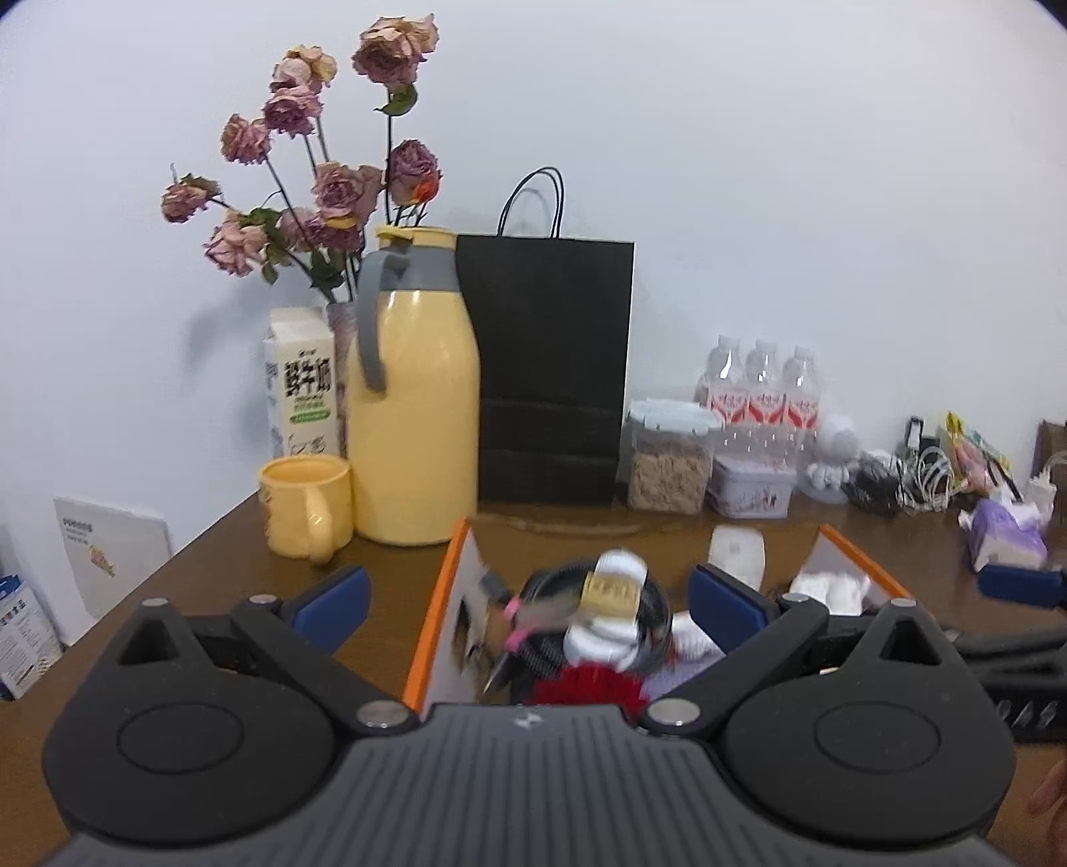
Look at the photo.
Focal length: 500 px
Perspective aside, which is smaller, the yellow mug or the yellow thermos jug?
yellow mug
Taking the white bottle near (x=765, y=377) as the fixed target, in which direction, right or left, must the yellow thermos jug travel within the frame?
right
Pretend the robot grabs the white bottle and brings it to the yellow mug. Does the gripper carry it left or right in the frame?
left
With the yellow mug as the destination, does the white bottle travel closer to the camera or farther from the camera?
closer
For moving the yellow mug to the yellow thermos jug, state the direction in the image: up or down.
up
